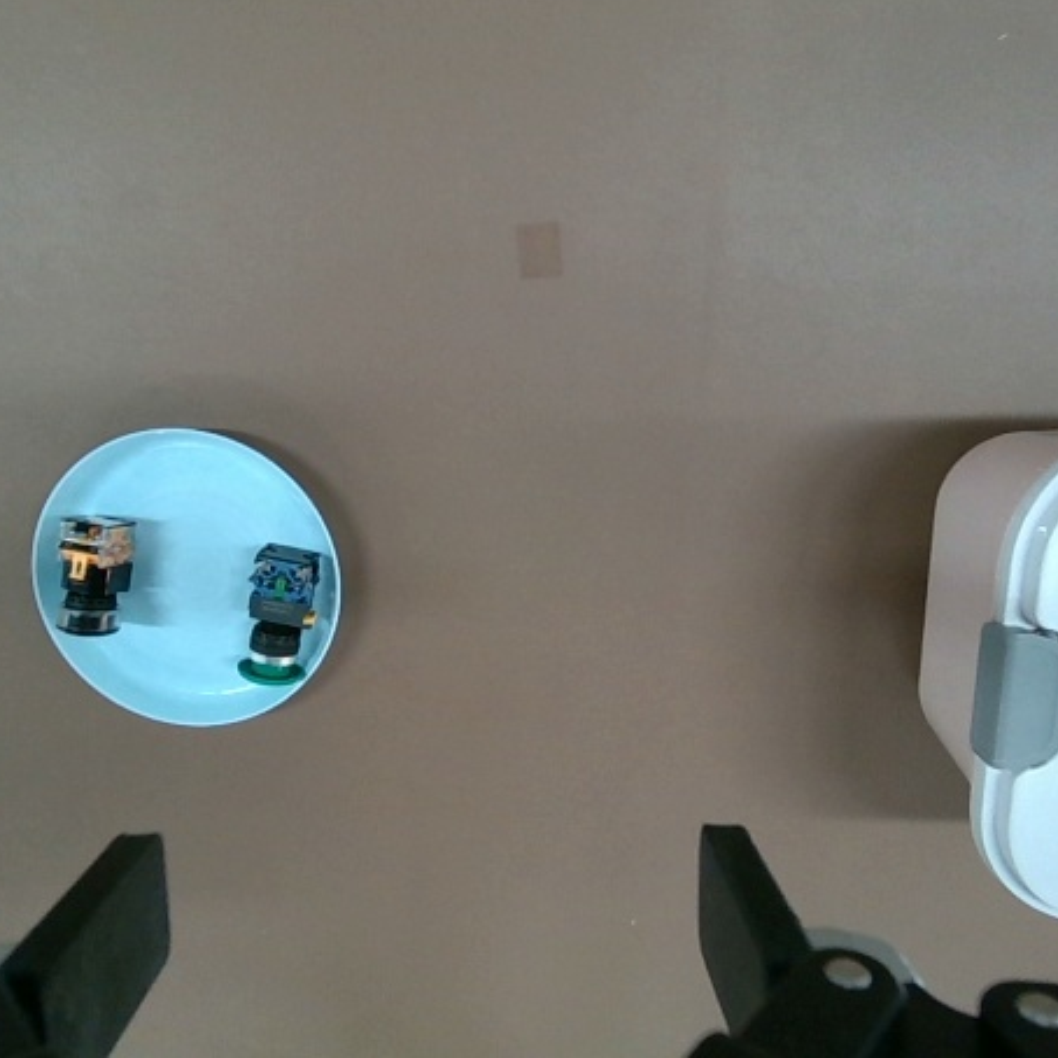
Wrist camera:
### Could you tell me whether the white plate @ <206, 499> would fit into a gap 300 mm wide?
yes

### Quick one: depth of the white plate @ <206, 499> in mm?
530 mm

